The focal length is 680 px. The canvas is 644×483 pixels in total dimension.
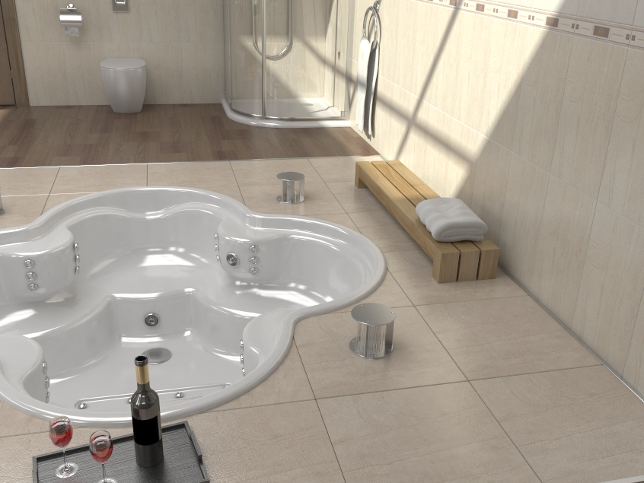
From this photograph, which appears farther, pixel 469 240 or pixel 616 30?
pixel 469 240

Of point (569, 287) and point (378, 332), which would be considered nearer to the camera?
point (378, 332)

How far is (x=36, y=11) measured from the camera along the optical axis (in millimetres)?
5211

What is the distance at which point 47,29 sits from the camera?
5.27 meters

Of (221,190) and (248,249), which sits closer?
(248,249)

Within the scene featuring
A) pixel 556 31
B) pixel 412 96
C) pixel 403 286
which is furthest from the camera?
pixel 412 96

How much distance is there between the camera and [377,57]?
4.41 metres

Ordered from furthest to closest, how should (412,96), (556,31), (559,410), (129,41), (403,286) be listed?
1. (129,41)
2. (412,96)
3. (403,286)
4. (556,31)
5. (559,410)

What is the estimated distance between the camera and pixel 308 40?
490 cm

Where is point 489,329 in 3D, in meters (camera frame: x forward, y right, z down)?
(2.44, 0.61, 0.32)

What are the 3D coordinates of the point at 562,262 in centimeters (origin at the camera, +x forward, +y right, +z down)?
(248, 89, 8)

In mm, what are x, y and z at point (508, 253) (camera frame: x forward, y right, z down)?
(2885, 799, 52)

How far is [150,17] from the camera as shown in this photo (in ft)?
17.7

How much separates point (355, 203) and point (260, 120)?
1775 mm

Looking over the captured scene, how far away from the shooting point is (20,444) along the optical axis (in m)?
1.82

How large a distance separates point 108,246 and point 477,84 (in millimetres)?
2076

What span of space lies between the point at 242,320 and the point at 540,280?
1431mm

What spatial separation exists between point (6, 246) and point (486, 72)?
2.30m

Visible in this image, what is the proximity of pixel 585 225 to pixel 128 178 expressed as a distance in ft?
8.42

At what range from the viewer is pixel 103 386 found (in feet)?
10.3

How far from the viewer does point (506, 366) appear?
7.32ft

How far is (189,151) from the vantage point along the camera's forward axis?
442 centimetres

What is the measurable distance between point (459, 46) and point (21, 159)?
2693mm
